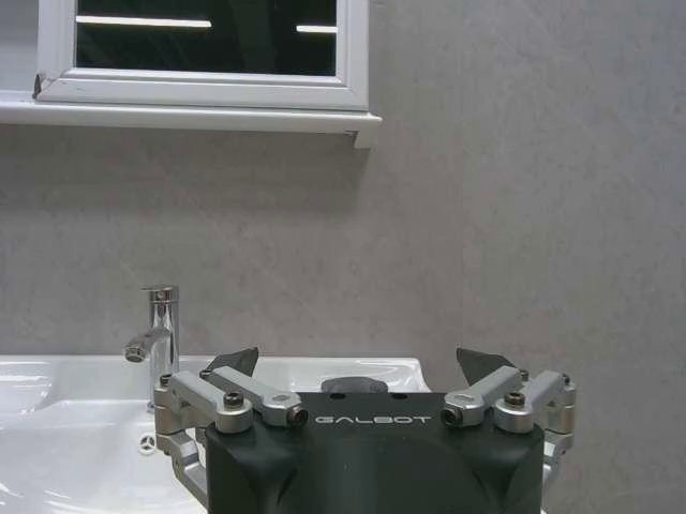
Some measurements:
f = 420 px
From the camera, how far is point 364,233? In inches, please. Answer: Its depth is about 28 inches.
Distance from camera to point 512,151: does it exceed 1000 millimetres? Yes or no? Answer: No
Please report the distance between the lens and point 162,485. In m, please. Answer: Looks like 0.56 metres.
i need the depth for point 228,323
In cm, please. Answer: It's roughly 71 centimetres from the lens.
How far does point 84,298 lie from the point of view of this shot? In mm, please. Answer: Around 695 millimetres.
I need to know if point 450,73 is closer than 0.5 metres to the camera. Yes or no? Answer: No
